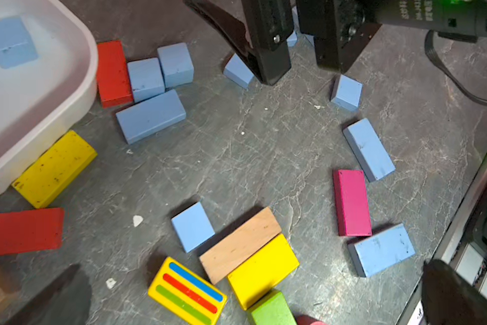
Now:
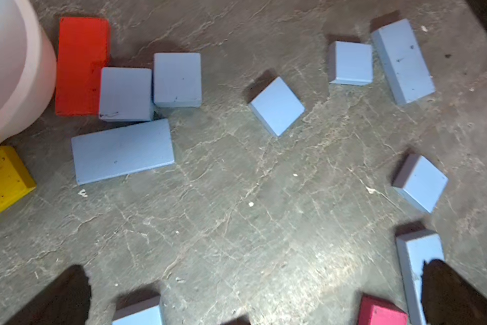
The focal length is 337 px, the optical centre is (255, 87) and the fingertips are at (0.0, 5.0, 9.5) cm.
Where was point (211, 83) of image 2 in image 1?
[196, 65]
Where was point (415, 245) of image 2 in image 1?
[354, 126]
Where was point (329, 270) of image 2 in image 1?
[306, 161]
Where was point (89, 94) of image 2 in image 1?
[120, 85]
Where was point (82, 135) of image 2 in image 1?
[122, 111]
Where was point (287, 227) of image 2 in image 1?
[270, 142]
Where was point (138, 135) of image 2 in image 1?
[158, 102]
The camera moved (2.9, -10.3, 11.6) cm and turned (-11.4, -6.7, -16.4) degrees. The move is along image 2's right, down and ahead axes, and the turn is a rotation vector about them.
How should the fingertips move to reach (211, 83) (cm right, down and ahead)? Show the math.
In image 1: (196, 65)
Lens distortion: small
Without the rotation = (196, 65) rotated by (11.4, 6.7, 16.4) degrees = (253, -13)
Disparity in y = -13 - 83 = -96 px
Pixels from centre = -13 - 87 = -100 px
Depth = (focal length * move down - pixels from centre * move ahead) / disparity = (337 * (-10.3) - (-100) * 11.6) / (-96) = (-3471.1 - (-1160)) / (-96) = -2311.1 / (-96) = 24.1 cm
Right of the camera = (x - centre x) * depth / focal length = (211 - 255) * 24.1 / 337 = -3.1 cm
Down from the camera = (y - centre y) * depth / focal length = (83 - 87) * 24.1 / 337 = -0.3 cm
Offset = (right, down, depth) - fingertips = (-3.1, -0.3, 24.1) - (0.0, 5.0, 9.5) = (-3.1, -5.3, 14.6) cm
Between the fingers? no
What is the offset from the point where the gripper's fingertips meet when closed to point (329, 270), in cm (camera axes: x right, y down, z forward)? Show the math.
In image 1: (306, 161)
Lens distortion: small
Without the rotation = (306, 161) rotated by (11.4, 6.7, 16.4) degrees = (331, 111)
Disparity in y = 111 - 270 = -159 px
Pixels from centre = 111 - 87 = 24 px
Depth = (focal length * move down - pixels from centre * move ahead) / disparity = (337 * (-10.3) - 24 * 11.6) / (-159) = (-3471.1 - 278.4) / (-159) = -3749.5 / (-159) = 23.6 cm
Right of the camera: about 5.2 cm
Down from the camera: about 12.0 cm
Offset = (right, down, depth) - fingertips = (5.2, 12.0, 23.6) - (0.0, 5.0, 9.5) = (5.2, 7.0, 14.1) cm
Between the fingers? no
